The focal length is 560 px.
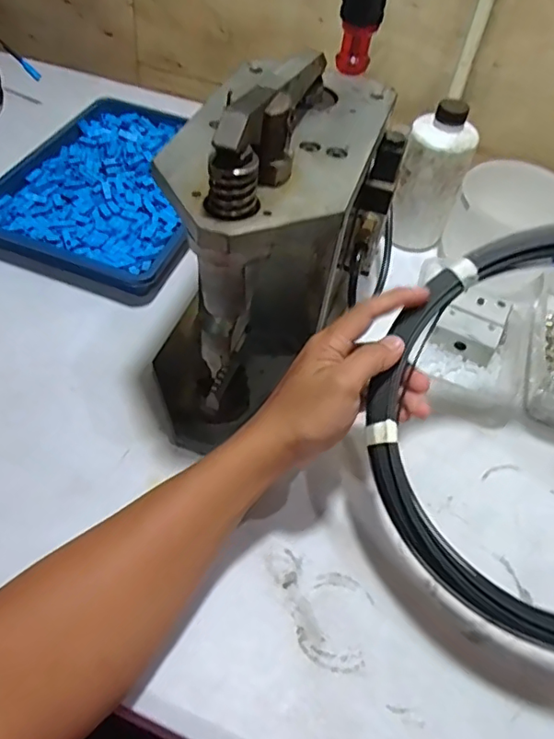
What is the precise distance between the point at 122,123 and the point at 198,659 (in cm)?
65.2

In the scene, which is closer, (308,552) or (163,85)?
(308,552)

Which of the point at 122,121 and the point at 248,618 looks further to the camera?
the point at 122,121

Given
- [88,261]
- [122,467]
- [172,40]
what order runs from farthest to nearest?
1. [172,40]
2. [88,261]
3. [122,467]

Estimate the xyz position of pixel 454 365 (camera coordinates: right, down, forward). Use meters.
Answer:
(0.175, -0.004, 0.575)

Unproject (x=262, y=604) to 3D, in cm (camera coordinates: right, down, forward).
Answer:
(-1.1, 16.8, 41.1)

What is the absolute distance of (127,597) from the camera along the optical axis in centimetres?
33.8

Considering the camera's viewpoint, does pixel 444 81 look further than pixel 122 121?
Yes

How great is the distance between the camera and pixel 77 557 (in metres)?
0.346

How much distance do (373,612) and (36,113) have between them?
81.8 centimetres

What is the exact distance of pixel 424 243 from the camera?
659mm

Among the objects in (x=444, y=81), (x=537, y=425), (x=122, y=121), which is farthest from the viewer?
(x=444, y=81)

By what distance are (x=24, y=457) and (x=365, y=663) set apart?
0.308 meters

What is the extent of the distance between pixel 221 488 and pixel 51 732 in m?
0.160

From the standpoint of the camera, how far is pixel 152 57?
0.950 m

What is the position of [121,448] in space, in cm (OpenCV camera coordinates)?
(-13.3, 6.7, 47.6)

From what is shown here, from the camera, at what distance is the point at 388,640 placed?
1.337 ft

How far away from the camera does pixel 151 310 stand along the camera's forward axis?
1.912 feet

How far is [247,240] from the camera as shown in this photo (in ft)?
1.110

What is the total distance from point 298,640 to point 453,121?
508 millimetres

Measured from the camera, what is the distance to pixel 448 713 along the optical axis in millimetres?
383

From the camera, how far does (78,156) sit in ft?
2.278

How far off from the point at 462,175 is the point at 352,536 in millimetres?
399
